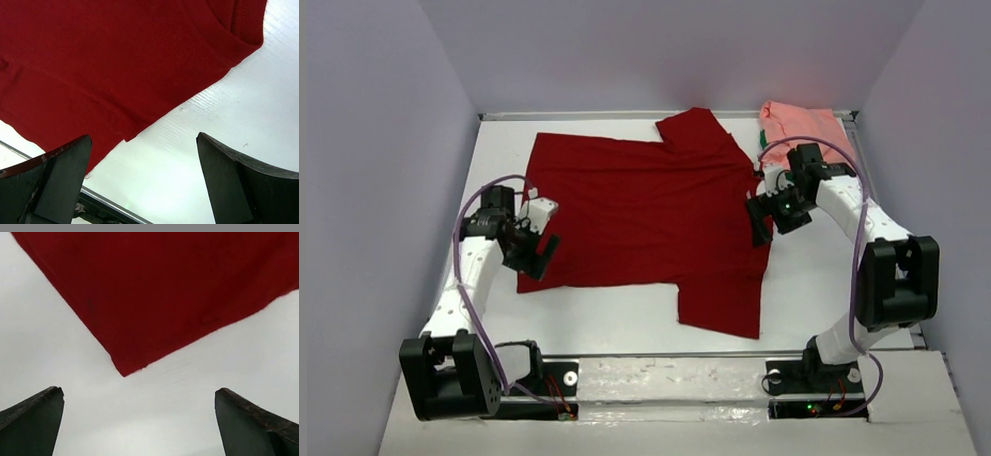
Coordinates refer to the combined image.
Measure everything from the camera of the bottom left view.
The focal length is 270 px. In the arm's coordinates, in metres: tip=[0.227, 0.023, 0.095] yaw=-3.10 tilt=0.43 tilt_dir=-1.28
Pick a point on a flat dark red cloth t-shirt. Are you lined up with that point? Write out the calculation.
Flat dark red cloth t-shirt: at (190, 264)
Where the gripper would land: (153, 332)
Gap right in the image: about 0.026 m
Gap up in the image: about 0.054 m
Image right, in the arm's axes = (cos(yaw), sin(yaw)) = (cos(-3.10), sin(-3.10)) = (-0.999, -0.042)
Image up, in the arm's axes = (-sin(yaw), cos(yaw)) = (0.042, -0.999)
Move = gap right * image right + gap up * image up = 0.026 * (-0.999, -0.042) + 0.054 * (0.042, -0.999) = (-0.024, -0.055) m
Target = tip + move = (0.227, 0.023) + (-0.024, -0.055) = (0.203, -0.032) m
Distance to move = sqrt((-0.024)^2 + (-0.055)^2) = 0.060 m
Lined up (within 0.02 m)? 0.060 >= 0.02, so no
